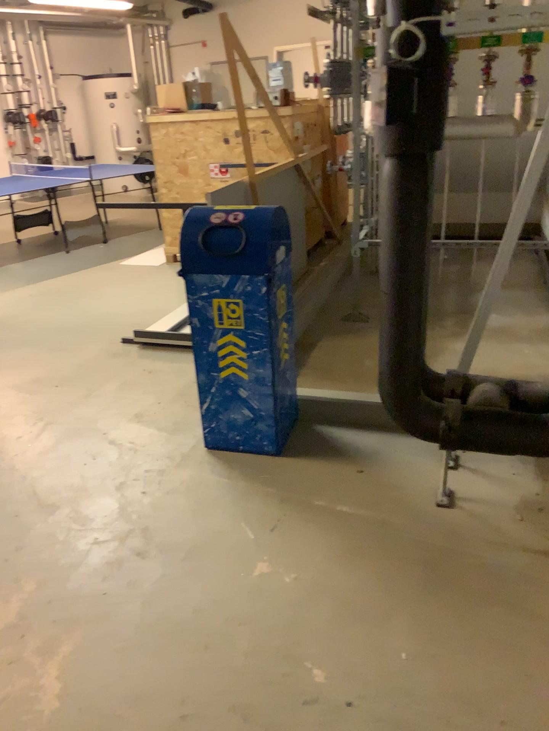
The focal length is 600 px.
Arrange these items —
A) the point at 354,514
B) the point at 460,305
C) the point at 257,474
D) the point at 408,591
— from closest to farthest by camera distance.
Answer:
the point at 408,591 → the point at 354,514 → the point at 257,474 → the point at 460,305

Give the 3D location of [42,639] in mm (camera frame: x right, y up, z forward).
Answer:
(-707, -867, 1853)

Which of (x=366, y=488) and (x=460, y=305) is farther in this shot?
(x=460, y=305)

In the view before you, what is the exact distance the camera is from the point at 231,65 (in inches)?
153

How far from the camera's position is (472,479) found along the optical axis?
2.48 meters

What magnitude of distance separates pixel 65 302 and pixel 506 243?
11.6ft

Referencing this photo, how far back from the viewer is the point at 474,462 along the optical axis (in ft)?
8.53

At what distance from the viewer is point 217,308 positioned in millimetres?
2482

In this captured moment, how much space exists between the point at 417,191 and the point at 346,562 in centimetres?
126

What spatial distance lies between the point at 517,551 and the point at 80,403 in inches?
90.9

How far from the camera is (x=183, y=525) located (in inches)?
91.1

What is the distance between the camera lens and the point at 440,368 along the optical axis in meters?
3.49

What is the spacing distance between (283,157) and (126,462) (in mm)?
3027

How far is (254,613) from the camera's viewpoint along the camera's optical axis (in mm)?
1893

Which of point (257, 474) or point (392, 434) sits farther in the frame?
point (392, 434)

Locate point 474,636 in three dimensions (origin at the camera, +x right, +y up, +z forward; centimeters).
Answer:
(59, -82, 176)

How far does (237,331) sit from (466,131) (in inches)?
76.4

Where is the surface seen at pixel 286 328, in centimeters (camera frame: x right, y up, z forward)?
(6, 13, 275)

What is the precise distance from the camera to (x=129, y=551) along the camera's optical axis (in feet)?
7.18

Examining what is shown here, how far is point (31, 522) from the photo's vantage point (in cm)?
237

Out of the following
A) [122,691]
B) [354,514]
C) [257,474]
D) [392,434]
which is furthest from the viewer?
[392,434]

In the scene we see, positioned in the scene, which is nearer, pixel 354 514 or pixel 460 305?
pixel 354 514

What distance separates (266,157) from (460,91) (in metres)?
1.51
